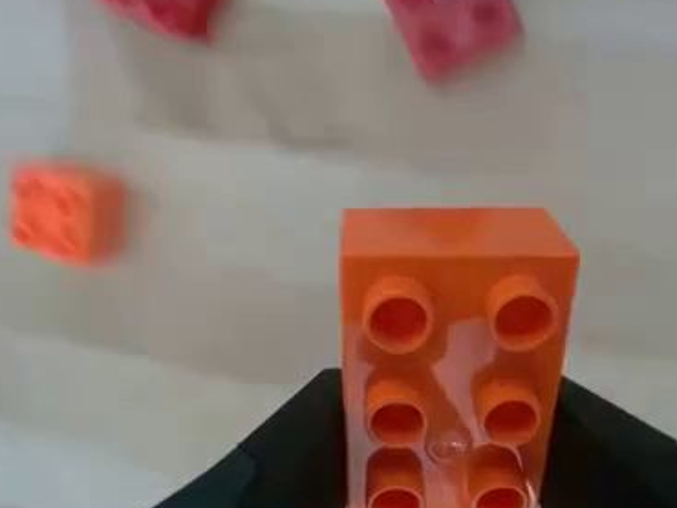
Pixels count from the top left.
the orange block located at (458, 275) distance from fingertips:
3.8cm
